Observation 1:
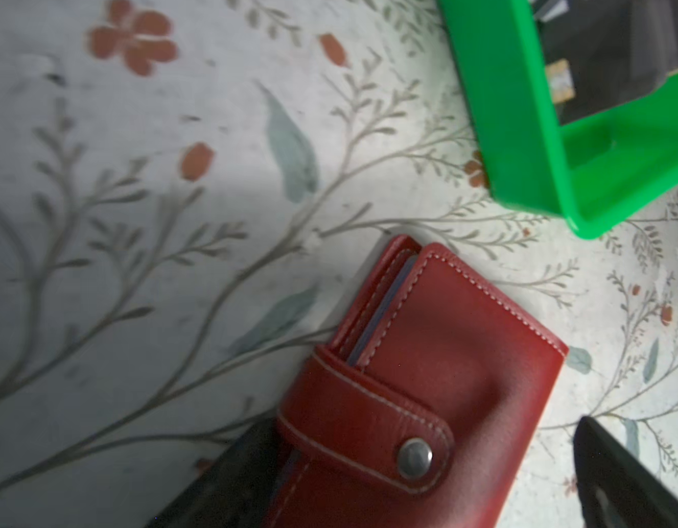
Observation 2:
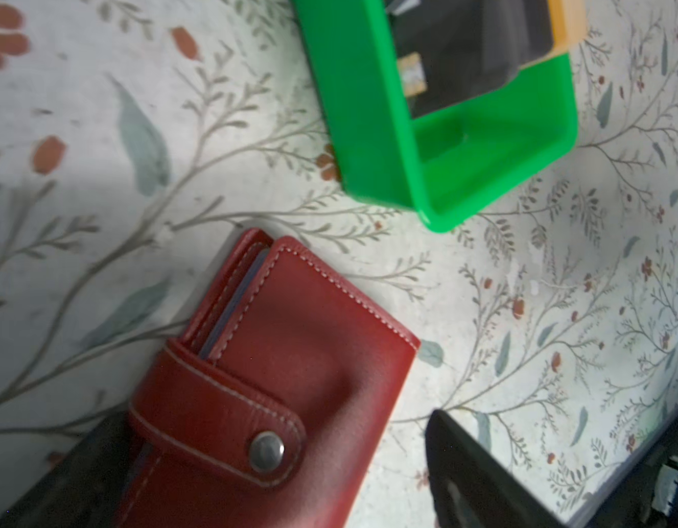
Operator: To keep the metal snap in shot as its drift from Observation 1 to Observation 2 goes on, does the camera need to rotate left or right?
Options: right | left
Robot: left
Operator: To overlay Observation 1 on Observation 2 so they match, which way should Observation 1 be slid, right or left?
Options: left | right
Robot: left
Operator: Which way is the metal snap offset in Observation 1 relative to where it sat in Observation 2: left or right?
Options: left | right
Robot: right
